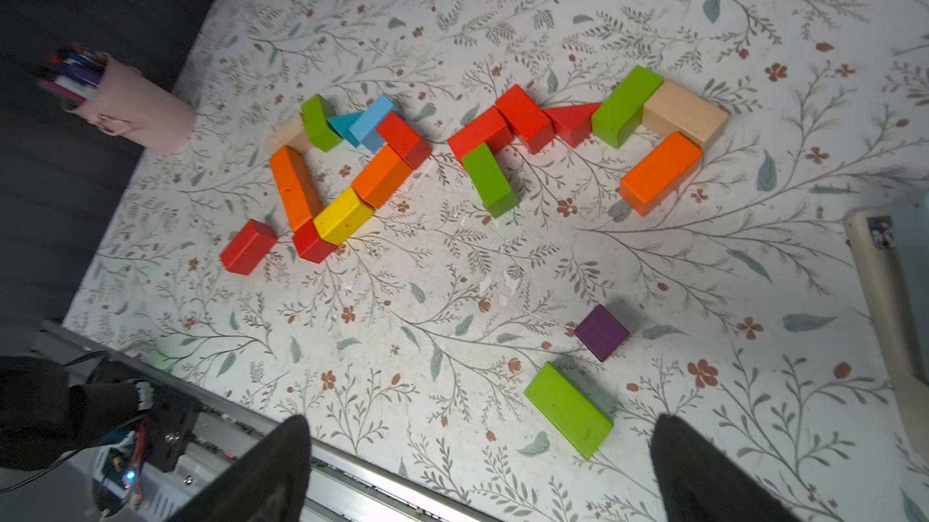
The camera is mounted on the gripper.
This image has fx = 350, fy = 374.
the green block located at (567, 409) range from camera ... 25.7cm
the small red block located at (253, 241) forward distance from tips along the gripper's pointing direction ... 30.7cm
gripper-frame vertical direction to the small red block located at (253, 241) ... down
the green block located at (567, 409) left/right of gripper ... right
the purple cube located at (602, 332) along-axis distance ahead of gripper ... 14.5cm
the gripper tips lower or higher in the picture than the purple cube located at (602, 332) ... lower
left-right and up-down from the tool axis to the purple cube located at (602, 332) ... right by 8.5cm, down by 9.1cm
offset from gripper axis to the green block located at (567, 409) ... right by 5.7cm, down by 13.2cm
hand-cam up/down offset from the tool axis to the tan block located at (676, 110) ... up by 4.4cm
